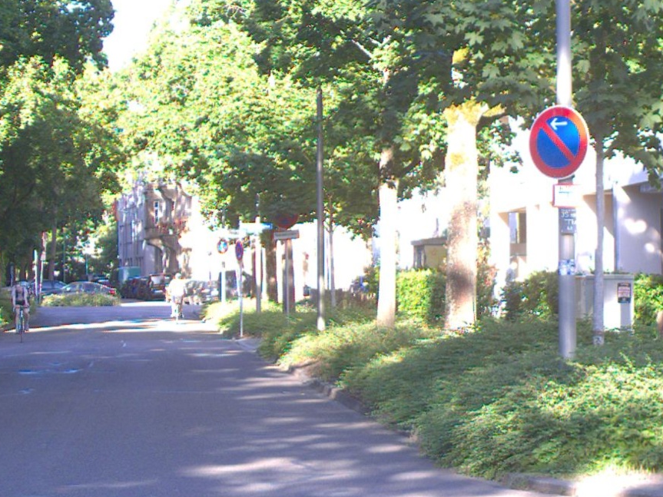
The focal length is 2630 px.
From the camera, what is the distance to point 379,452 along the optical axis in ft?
71.9

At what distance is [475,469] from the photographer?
19999mm

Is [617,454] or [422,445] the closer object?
[617,454]

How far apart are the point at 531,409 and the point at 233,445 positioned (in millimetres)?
3141

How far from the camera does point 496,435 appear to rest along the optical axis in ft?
68.8

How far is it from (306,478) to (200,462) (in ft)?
5.90

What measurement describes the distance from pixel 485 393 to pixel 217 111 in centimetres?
4862

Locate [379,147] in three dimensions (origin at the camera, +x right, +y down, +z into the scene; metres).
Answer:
(0.93, -1.92, 50.48)

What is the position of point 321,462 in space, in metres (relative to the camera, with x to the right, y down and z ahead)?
(-0.08, 1.65, 20.44)

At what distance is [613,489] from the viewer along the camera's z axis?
722 inches

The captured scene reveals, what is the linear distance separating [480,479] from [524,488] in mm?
716

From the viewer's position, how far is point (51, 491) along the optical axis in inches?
699

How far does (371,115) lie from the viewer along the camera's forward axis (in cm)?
4609

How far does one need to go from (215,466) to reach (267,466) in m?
0.40

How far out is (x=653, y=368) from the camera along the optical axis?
20607 millimetres

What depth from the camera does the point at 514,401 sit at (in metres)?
21.0

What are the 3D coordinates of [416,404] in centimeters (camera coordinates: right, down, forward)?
(87, 161, 2729)

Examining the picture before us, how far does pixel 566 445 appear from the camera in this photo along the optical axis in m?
19.6

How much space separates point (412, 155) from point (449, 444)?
24.4m
